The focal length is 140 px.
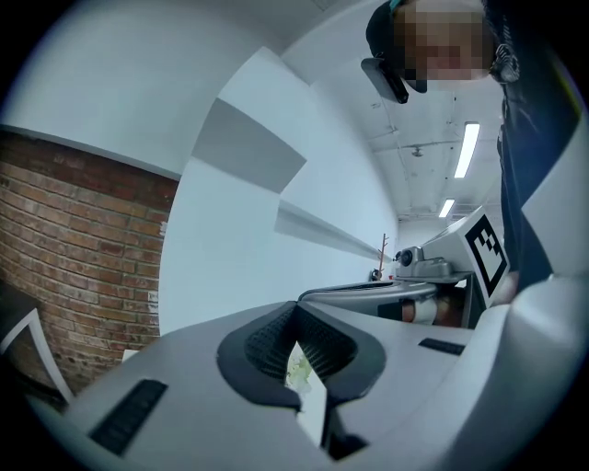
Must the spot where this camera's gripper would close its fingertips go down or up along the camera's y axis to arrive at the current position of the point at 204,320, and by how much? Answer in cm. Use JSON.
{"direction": "down", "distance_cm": 26.9}

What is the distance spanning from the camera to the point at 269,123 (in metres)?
0.399

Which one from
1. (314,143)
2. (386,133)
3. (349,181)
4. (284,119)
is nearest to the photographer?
(284,119)

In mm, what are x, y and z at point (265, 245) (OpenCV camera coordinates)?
(-135, 43, 605)

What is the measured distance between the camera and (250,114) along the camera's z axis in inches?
13.70

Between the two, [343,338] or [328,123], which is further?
[328,123]

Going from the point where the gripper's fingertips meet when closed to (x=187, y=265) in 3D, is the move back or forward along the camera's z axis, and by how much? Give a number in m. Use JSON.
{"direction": "forward", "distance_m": 0.280}

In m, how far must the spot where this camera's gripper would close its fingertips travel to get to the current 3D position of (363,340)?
0.060

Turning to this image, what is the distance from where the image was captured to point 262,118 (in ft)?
1.244

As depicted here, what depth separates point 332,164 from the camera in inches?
41.36

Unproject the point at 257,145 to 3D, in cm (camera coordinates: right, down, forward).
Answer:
(-13.8, -32.1, 43.3)

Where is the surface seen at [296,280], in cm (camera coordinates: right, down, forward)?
(0.6, 33.7, 101.4)

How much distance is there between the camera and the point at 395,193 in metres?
3.098

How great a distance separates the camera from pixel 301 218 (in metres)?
1.014

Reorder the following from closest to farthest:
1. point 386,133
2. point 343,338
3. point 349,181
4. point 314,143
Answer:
point 343,338, point 314,143, point 349,181, point 386,133

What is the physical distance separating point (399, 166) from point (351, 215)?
1978mm

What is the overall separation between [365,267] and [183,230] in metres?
2.412

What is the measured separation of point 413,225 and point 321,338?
569.2cm

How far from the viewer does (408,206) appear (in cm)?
348.4

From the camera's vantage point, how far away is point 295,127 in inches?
19.16

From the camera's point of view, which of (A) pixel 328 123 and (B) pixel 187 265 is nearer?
(B) pixel 187 265

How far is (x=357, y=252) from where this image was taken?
184.0cm

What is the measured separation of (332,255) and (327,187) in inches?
27.02

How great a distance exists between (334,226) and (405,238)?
15.016 feet

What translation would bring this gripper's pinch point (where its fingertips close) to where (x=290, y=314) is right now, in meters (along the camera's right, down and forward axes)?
(-0.012, 0.007, -0.012)

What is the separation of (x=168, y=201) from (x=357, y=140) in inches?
79.62
